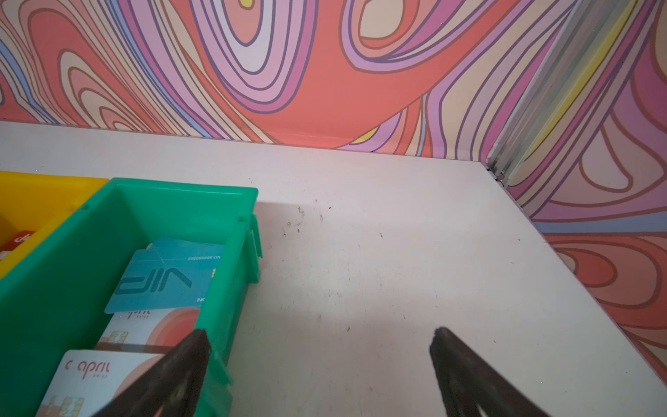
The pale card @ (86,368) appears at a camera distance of 14.6 centimetres.
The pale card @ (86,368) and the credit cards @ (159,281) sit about 5.9 centimetres from each other.
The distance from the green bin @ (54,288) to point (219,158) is 25.7 centimetres.
